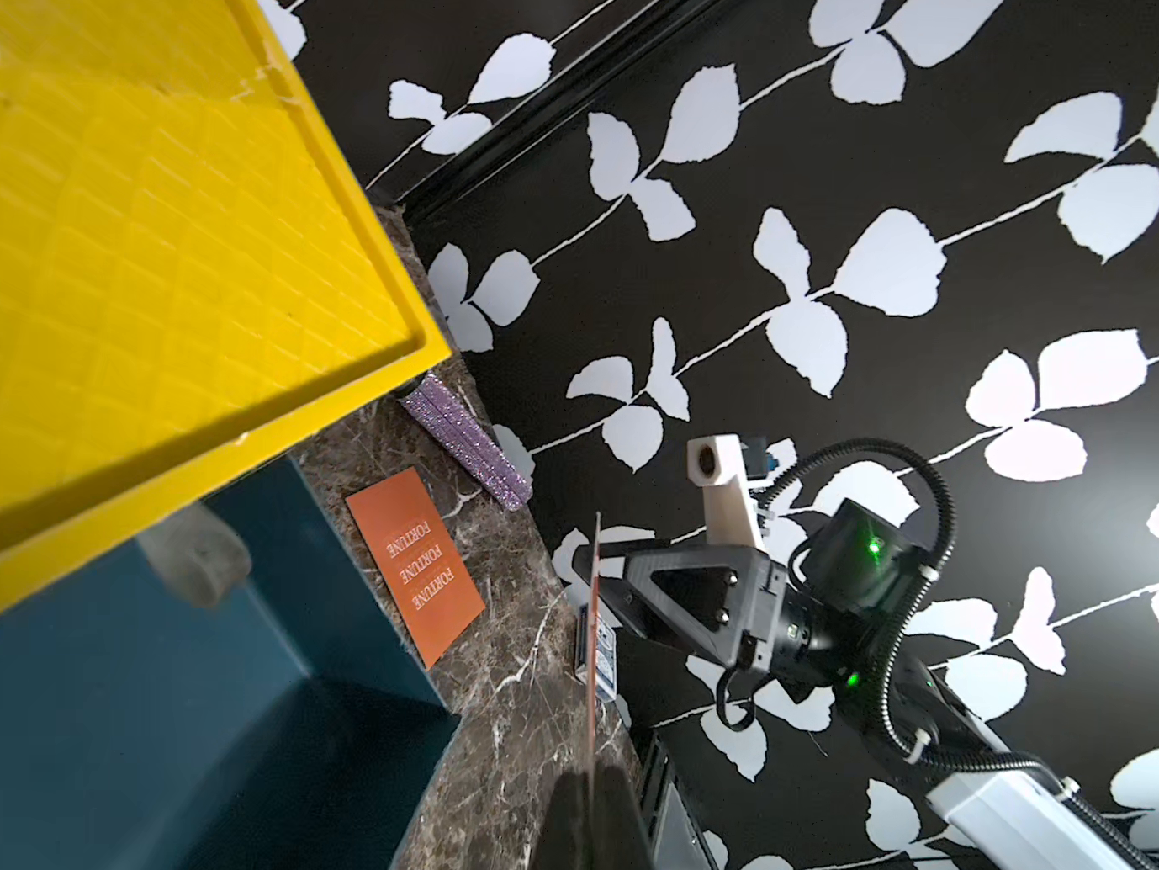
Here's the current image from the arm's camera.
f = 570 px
**How big is the card at pixel (395, 513) along its longest side?**
14.0 centimetres

